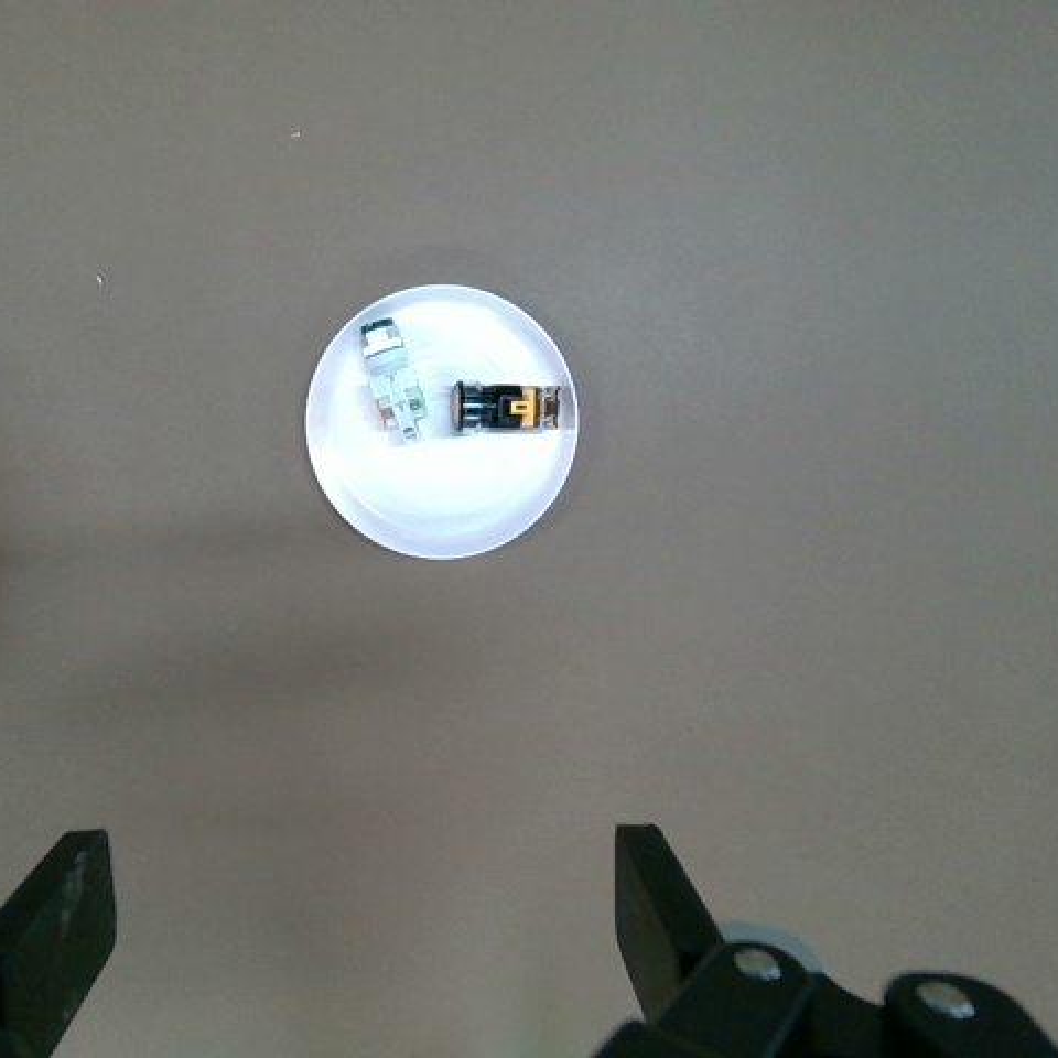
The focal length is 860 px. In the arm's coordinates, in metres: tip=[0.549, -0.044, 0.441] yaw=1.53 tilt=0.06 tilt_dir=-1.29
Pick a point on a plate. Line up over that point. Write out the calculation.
Plate: at (450, 494)
Where the gripper would land: (435, 533)
Gap right in the image ≈ 0.011 m
Gap up in the image ≈ 0.026 m
Image right, in the arm's axes = (cos(yaw), sin(yaw)) = (cos(1.53), sin(1.53)) = (0.041, 0.999)
Image up, in the arm's axes = (-sin(yaw), cos(yaw)) = (-0.999, 0.041)
Move = gap right * image right + gap up * image up = 0.011 * (0.041, 0.999) + 0.026 * (-0.999, 0.041) = (-0.026, 0.012) m
Target = tip + move = (0.549, -0.044) + (-0.026, 0.012) = (0.523, -0.032) m
Length of the move = sqrt((-0.026)^2 + 0.012^2) = 0.029 m
Lined up before moving (within 0.02 m)? 0.029 >= 0.02, so no
